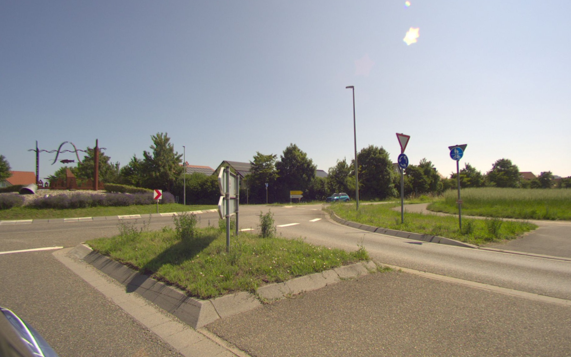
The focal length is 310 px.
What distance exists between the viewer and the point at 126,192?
21225mm

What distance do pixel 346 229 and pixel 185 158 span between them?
113 ft

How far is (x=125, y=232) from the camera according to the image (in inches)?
383

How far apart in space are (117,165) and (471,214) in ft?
171

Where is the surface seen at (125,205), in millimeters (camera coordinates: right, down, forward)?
(-9237, 1512, 17925)

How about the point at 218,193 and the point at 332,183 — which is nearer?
the point at 218,193

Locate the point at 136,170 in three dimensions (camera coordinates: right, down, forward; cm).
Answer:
(-2319, -118, 4847)

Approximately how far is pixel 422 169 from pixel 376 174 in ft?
59.6

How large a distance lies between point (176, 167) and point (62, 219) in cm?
3635

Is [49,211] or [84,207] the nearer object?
[49,211]

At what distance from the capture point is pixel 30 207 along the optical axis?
15237 millimetres

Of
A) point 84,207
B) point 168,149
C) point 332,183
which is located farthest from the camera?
point 332,183

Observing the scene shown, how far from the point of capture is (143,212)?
1773 centimetres

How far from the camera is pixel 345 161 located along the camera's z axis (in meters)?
56.3

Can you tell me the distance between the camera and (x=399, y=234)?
34.2 ft

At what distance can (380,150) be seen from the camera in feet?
206

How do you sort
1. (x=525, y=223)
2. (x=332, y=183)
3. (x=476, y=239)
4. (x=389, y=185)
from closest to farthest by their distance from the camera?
(x=476, y=239) < (x=525, y=223) < (x=332, y=183) < (x=389, y=185)

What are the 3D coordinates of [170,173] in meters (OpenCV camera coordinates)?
(-17.07, -0.73, 46.16)

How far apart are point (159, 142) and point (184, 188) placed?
302 inches

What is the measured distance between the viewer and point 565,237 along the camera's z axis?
32.3 feet

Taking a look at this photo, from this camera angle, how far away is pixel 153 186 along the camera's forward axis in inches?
1916

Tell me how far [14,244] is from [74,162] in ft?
54.4
